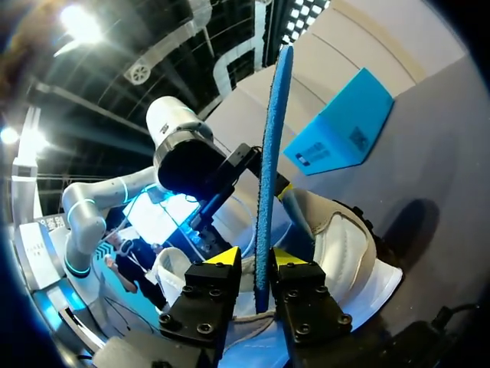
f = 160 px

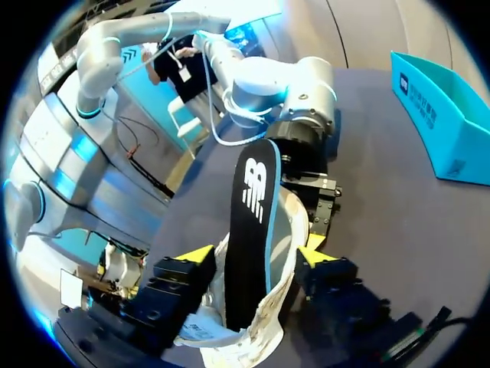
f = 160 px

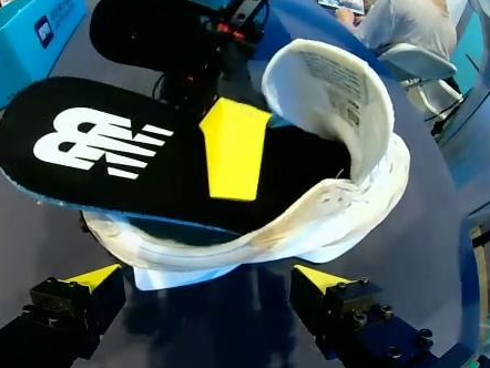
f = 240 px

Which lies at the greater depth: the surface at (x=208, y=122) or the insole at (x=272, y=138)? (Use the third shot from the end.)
The surface at (x=208, y=122)
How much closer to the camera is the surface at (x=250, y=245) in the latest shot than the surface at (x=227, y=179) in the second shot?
26.2 cm
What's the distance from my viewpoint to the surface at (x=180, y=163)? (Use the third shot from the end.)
15.1 cm
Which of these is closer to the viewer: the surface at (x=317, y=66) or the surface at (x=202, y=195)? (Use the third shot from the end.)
The surface at (x=202, y=195)
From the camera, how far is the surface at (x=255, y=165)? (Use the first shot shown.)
19.0 cm
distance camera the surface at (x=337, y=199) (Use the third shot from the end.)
29.1 cm
